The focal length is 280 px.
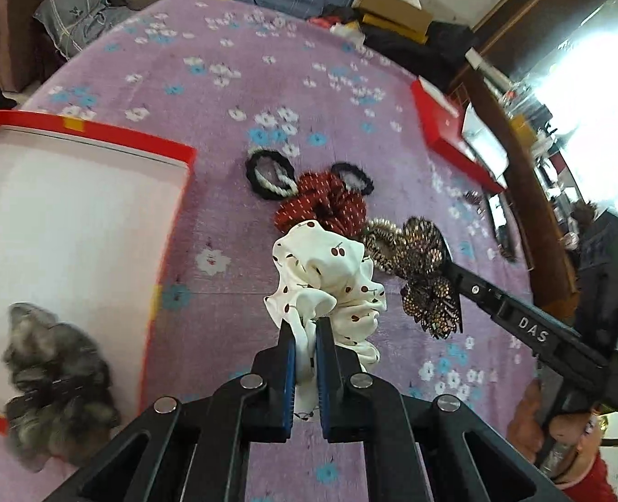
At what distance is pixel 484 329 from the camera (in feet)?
1.13

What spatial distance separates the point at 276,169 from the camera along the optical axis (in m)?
0.29

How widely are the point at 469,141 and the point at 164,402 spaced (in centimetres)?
61.7

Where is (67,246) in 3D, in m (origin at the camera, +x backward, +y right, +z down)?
(-0.161, -0.191, -0.004)

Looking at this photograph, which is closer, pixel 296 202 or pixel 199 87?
pixel 296 202

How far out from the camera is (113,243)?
0.599ft

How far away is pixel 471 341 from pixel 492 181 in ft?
1.21

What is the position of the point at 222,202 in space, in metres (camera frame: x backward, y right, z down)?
(-0.246, -0.079, -0.045)

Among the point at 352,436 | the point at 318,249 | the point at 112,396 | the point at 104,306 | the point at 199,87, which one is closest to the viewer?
the point at 352,436

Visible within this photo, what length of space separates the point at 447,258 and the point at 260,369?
16.8 centimetres

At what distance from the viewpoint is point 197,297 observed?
8.11 inches

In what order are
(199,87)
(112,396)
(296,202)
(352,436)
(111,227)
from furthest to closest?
1. (199,87)
2. (296,202)
3. (111,227)
4. (112,396)
5. (352,436)

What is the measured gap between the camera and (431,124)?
46.1 cm

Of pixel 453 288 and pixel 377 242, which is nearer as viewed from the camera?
pixel 453 288

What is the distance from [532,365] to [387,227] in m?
0.42

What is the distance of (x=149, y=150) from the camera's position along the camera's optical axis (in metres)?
0.22

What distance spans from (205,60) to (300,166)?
0.23 m

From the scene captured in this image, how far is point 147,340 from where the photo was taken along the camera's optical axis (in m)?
0.16

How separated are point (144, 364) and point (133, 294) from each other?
0.178 feet

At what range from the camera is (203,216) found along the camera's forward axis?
233 mm

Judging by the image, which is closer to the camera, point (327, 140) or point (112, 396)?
point (112, 396)

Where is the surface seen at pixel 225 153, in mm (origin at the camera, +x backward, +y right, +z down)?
(-268, -86, -100)

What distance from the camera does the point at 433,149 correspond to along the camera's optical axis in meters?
0.46
